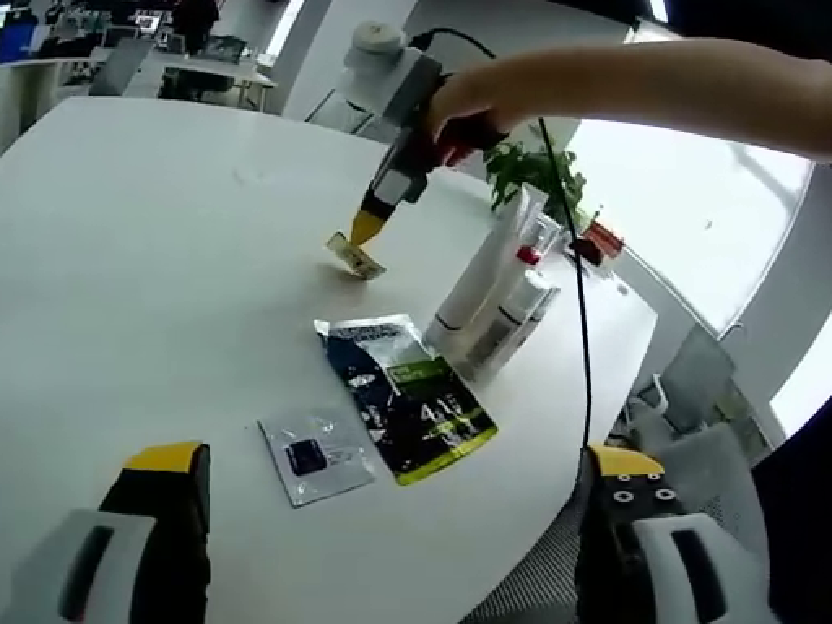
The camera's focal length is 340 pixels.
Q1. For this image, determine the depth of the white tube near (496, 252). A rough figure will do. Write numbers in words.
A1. twenty-nine centimetres

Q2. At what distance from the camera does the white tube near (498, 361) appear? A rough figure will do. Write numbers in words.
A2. thirty-four centimetres

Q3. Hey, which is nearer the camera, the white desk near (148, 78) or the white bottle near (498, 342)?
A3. the white bottle

